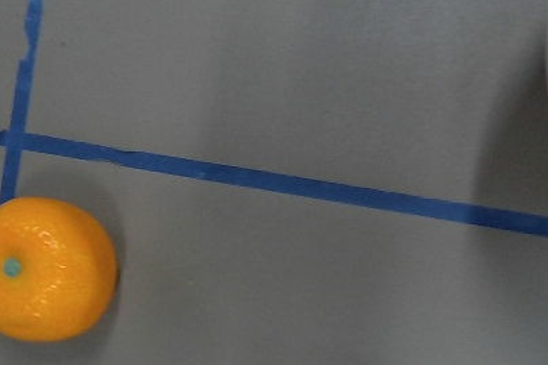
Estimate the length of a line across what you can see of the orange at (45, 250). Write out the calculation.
True span ≈ 7.3 cm
Edge pixels: (17, 339), (62, 201)
Apparent span = √((62 - 17)² + (339 - 201)²) = 145 px
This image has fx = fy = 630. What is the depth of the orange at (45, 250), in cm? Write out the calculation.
Depth = focal length · true span / apparent span = 630 · 7.3 / 145 = 31.7 cm
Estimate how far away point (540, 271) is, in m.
0.314
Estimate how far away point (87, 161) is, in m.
0.354
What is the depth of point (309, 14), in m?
0.330
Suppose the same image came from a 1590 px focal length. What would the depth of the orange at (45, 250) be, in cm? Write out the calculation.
Depth = focal length · true span / apparent span = 1590 · 7.3 / 145 = 80.0 cm
